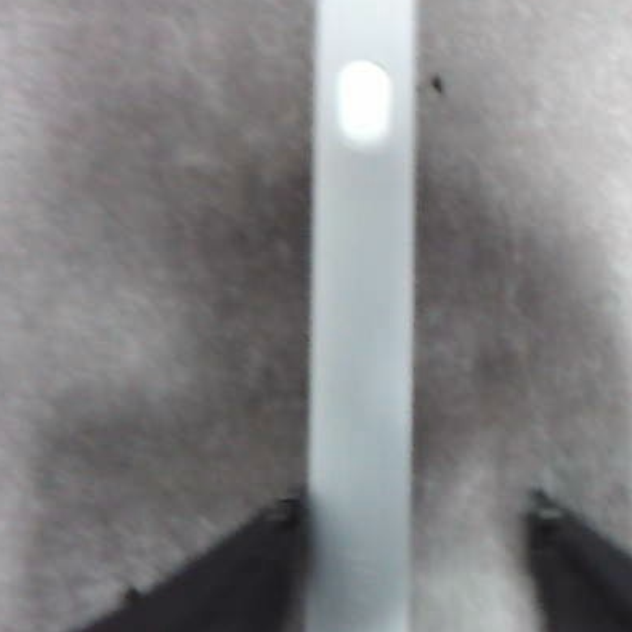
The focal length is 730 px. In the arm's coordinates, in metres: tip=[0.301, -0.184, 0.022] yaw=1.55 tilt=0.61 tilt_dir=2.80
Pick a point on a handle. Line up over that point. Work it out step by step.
Handle: at (363, 384)
Where the gripper would land: (414, 515)
Offset right in the image ~ -0.011 m
Offset up in the image ~ 0.022 m
Image right, in the arm's axes = (cos(yaw), sin(yaw)) = (cos(1.55), sin(1.55)) = (0.021, 1.000)
Image up, in the arm's axes = (-sin(yaw), cos(yaw)) = (-1.000, 0.021)
Move = offset right * image right + offset up * image up = -0.011 * (0.021, 1.000) + 0.022 * (-1.000, 0.021) = (-0.022, -0.011) m
Target = tip + move = (0.301, -0.184) + (-0.022, -0.011) = (0.279, -0.195) m
Length of the move = sqrt((-0.022)**2 + (-0.011)**2) = 0.025 m
Already lined up (within 0.02 m)? 0.025 >= 0.02, so no
